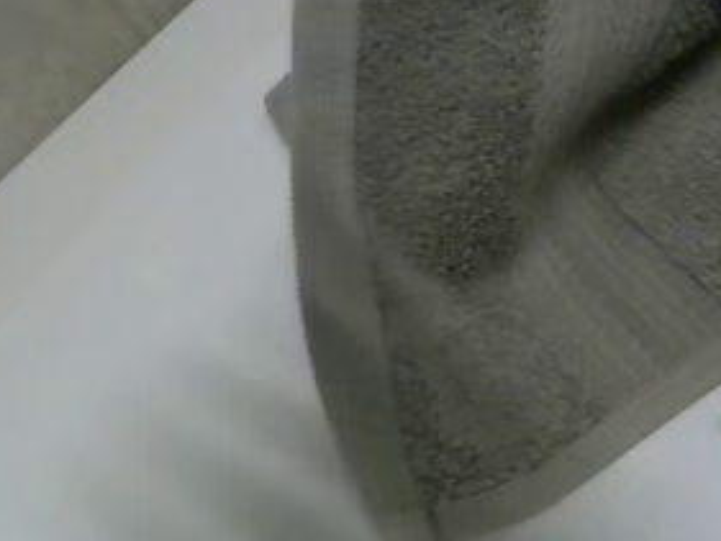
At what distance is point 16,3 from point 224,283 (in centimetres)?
34.9

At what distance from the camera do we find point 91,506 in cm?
31.0

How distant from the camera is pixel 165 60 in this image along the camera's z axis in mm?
613

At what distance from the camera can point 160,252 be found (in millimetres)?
413

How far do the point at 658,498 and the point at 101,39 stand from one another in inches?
21.17

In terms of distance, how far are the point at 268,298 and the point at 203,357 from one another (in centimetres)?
2.9

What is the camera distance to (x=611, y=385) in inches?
9.33

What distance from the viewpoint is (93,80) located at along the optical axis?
0.655m

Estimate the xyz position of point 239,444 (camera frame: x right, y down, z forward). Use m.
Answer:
(-0.035, 0.050, 0.293)

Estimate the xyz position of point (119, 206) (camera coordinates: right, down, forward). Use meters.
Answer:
(-0.116, -0.031, 0.477)

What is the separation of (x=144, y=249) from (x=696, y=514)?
27.4cm

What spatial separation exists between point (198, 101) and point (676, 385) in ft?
1.143

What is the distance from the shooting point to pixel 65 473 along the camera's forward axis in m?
0.331

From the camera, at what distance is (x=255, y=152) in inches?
17.06

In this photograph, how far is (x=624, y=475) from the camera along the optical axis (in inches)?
8.65

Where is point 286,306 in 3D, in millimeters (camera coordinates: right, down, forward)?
(-25, 11, 333)

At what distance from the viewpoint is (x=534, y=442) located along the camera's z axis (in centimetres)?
23.6
